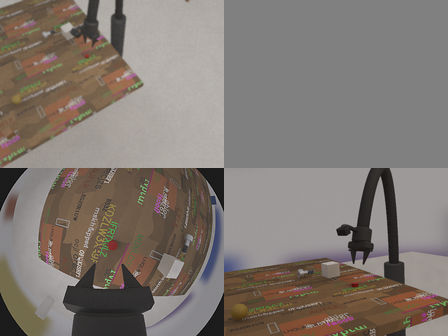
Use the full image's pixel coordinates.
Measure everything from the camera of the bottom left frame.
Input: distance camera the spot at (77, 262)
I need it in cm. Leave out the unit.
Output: 20.1
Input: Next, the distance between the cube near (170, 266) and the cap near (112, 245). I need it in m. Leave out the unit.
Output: 0.162
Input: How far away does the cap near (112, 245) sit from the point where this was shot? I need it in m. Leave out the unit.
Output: 0.171
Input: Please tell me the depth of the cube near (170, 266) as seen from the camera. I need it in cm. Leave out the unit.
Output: 14.9
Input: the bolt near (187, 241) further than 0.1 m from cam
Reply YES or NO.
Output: YES
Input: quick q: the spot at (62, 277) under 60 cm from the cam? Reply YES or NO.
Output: NO
